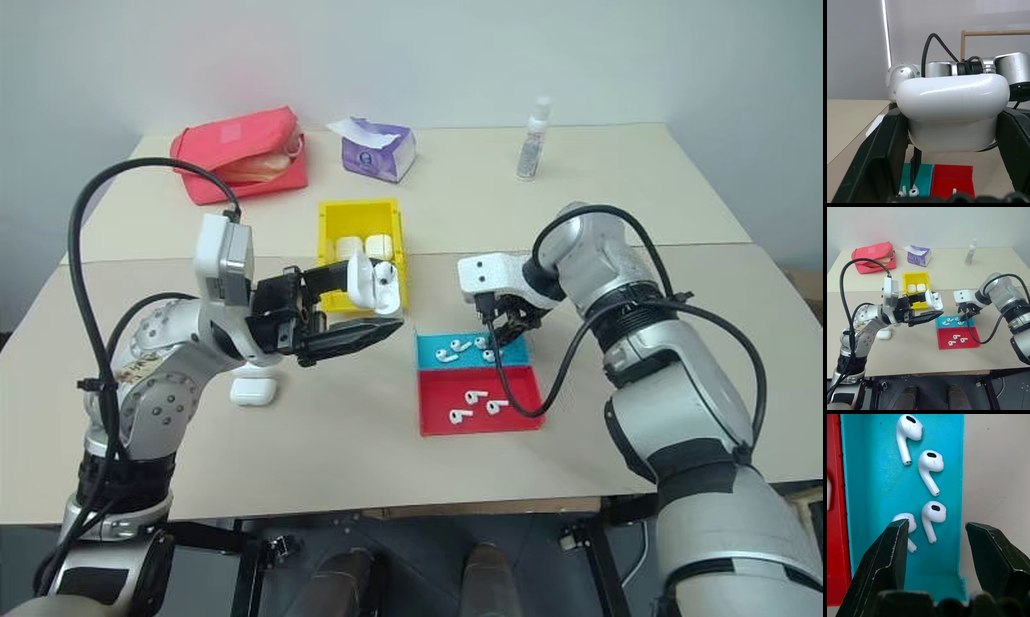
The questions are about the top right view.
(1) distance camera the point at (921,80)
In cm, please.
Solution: About 8.0 centimeters from the camera.
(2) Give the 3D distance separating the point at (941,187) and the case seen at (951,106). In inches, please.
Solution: About 10.1 inches, straight-line.
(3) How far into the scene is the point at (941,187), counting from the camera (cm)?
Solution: Looks like 28.5 centimeters.
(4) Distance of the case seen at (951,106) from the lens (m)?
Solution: About 0.075 meters from the camera.
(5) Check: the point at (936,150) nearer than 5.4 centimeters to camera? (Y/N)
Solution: N.
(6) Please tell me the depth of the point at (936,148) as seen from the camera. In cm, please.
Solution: 9.4 centimeters or so.
